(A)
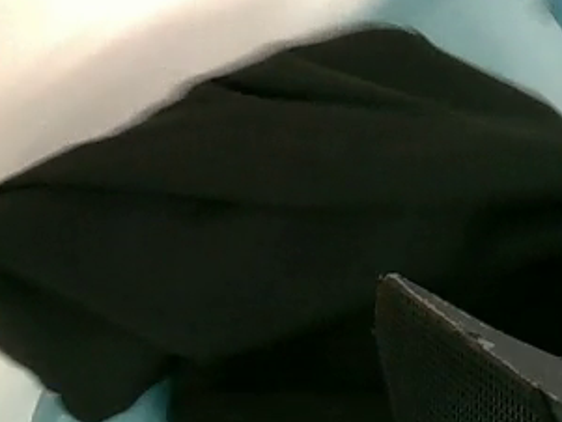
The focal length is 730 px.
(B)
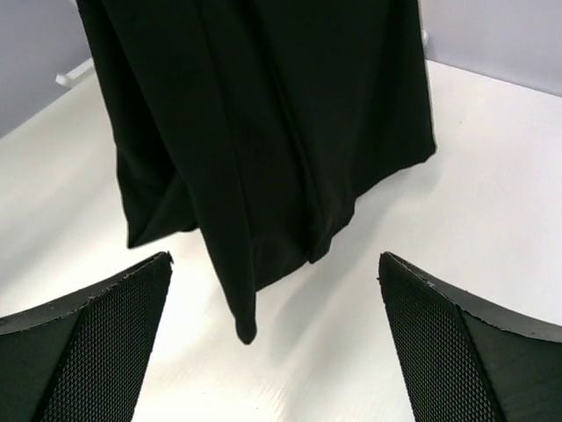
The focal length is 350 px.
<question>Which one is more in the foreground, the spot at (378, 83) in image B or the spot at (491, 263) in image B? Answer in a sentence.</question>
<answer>Of the two, the spot at (378, 83) in image B and the spot at (491, 263) in image B, the one nearest the camera is the spot at (378, 83) in image B.</answer>
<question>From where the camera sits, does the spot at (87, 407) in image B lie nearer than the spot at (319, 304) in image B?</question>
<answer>yes</answer>
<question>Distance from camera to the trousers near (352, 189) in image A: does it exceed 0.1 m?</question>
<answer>yes</answer>
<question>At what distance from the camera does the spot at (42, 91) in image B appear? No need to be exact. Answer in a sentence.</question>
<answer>In camera coordinates, the spot at (42, 91) in image B has a depth of 0.66 m.</answer>
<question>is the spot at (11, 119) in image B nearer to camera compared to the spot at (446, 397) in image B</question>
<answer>no</answer>
